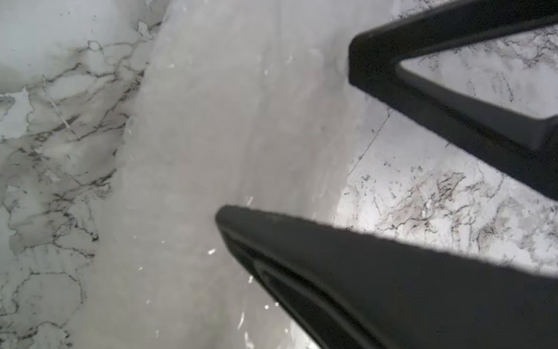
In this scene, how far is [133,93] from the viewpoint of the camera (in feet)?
0.510

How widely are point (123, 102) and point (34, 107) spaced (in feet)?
0.117

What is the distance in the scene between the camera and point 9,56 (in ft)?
0.433

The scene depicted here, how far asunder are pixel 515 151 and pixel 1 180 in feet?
0.587

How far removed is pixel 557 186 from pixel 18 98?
7.53 inches

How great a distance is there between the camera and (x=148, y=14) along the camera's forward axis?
0.168 meters

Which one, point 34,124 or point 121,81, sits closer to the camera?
point 34,124

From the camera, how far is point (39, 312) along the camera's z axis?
0.117 m

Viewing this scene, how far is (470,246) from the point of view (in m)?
0.271

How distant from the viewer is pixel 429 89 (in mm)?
115

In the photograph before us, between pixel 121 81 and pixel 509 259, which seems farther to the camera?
pixel 509 259

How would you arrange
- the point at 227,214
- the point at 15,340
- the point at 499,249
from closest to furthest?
the point at 227,214
the point at 15,340
the point at 499,249

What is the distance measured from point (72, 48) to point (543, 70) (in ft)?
1.480

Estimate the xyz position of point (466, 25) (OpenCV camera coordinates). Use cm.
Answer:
(4.9, -3.6, 9.7)

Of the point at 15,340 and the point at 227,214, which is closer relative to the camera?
the point at 227,214

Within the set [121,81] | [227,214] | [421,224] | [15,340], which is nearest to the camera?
[227,214]

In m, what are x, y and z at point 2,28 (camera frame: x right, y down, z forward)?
(-0.114, -0.056, 0.133)

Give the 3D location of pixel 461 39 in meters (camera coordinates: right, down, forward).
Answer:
(0.049, -0.033, 0.099)

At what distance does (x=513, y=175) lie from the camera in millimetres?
108

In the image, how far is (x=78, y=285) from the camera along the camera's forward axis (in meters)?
0.126

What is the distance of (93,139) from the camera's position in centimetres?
14.2

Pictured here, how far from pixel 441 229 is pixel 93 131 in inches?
9.45

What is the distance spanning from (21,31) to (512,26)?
174mm
